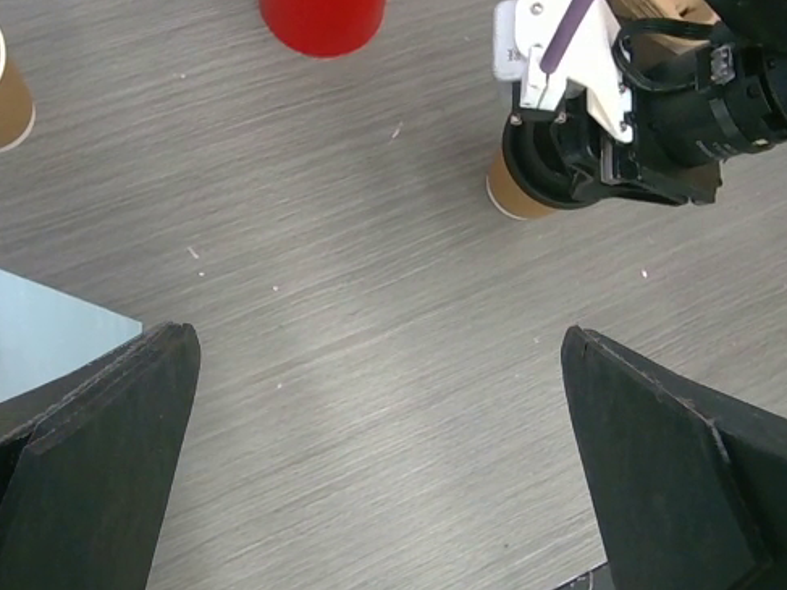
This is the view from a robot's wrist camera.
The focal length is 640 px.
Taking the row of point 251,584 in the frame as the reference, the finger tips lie above it.
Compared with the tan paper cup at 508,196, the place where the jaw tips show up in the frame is lower.
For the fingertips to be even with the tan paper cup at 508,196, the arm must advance 0.272 m.
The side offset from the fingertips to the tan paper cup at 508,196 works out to 0.096 m to the right.
